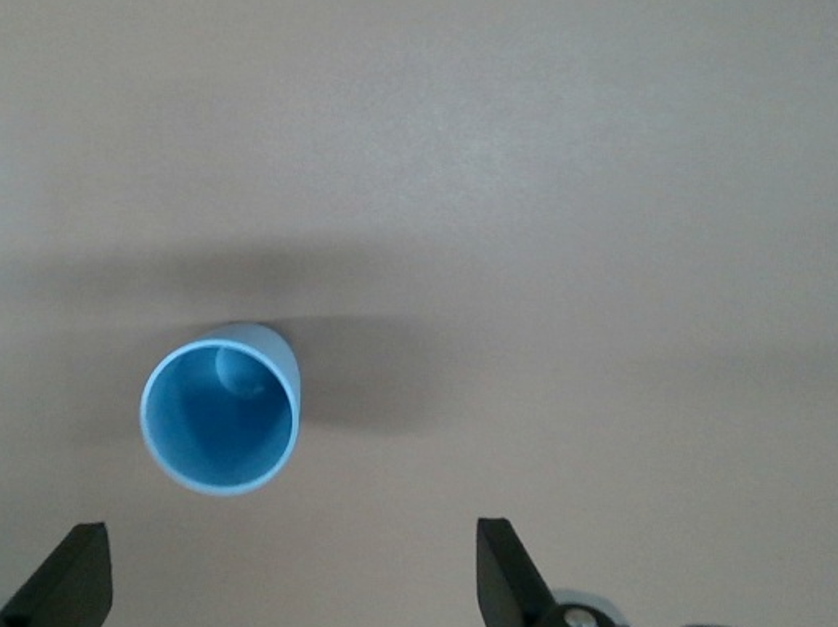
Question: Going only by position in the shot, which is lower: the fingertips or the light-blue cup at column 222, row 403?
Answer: The fingertips

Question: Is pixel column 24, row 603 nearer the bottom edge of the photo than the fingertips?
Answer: Yes

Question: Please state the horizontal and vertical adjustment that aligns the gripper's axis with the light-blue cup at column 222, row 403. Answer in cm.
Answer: Left 5.8 cm and down 2.9 cm

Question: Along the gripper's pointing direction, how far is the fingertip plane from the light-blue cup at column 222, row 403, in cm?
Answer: 23.0 cm

